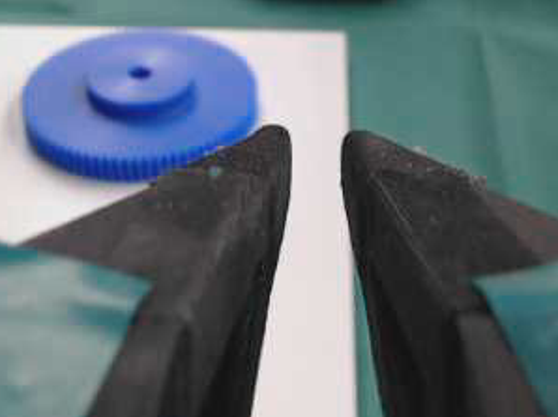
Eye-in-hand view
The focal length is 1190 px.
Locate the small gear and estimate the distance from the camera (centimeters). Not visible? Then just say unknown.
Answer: [139, 105], 51.9 cm
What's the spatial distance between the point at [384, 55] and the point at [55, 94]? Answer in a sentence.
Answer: The direct distance between the point at [384, 55] and the point at [55, 94] works out to 16.6 cm.
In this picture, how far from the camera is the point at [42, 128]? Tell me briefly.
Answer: The point at [42, 128] is at a depth of 52.2 cm.
